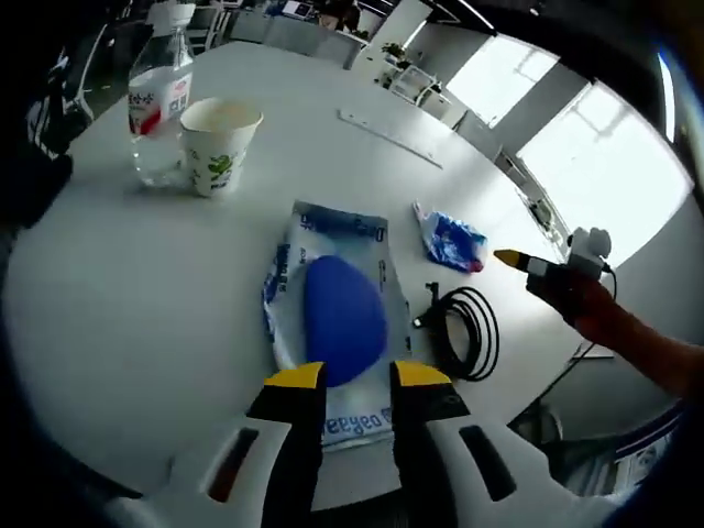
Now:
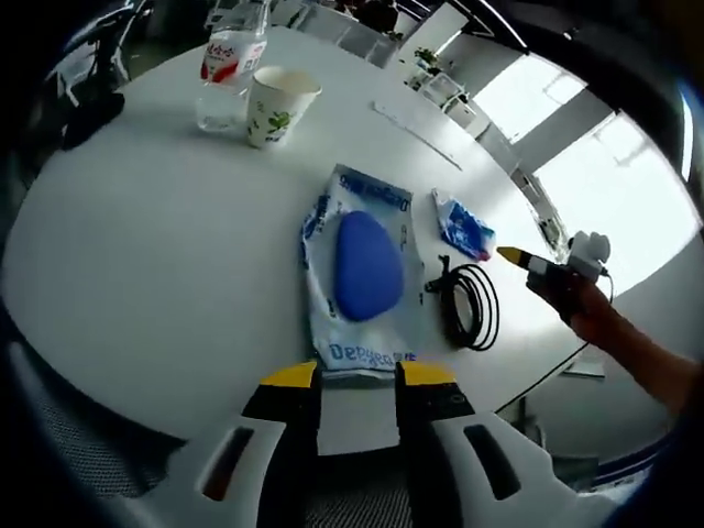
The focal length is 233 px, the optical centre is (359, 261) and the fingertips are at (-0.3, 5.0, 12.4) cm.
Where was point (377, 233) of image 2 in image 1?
[351, 277]
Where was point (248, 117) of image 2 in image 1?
[187, 165]
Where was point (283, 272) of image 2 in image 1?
[249, 343]
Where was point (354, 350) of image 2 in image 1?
[336, 422]
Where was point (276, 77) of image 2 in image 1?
[203, 118]
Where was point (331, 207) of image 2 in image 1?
[293, 258]
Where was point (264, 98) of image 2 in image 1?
[196, 144]
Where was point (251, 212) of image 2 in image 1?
[206, 282]
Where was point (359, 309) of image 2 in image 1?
[338, 373]
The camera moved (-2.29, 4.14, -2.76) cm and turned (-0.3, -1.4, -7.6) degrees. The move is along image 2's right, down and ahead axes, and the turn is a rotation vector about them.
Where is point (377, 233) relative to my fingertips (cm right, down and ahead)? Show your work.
Match in image 1: (351, 277)
Lens distortion: small
With the camera's turn undone = (351, 277) rotated by (0.3, 1.4, 7.6) degrees = (355, 275)
Parallax in y = 275 - 233 = 42 px
Pixels from centre = 275 - 261 = 14 px
Depth = (focal length * move down - pixels from centre * move ahead) / parallax = (233 * 4.14 - 14 * (-2.76)) / 42 = (964.62 - (-38.64)) / 42 = 1003.26 / 42 = 23.9 cm
Right of the camera = (x - centre x) * depth / focal length = (377 - 359) * 23.9 / 233 = 1.8 cm
Down from the camera = (y - centre y) * depth / focal length = (233 - 261) * 23.9 / 233 = -2.9 cm
From the fingertips = (right, down, depth) - fingertips = (1.8, -2.9, 23.9) - (-0.3, 5.0, 12.4) = (2.1, -7.9, 11.5) cm
Between the fingers? no
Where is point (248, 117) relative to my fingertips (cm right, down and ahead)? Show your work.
Match in image 1: (187, 165)
Lens distortion: too large to triangulate
Estimated depth ~ 18.4 cm
Right of the camera ~ -11.4 cm
Down from the camera ~ -14.8 cm
From the fingertips = (right, down, depth) - fingertips = (-11.4, -14.8, 18.4) - (-0.3, 5.0, 12.4) = (-11.1, -19.8, 6.0) cm
Between the fingers? no
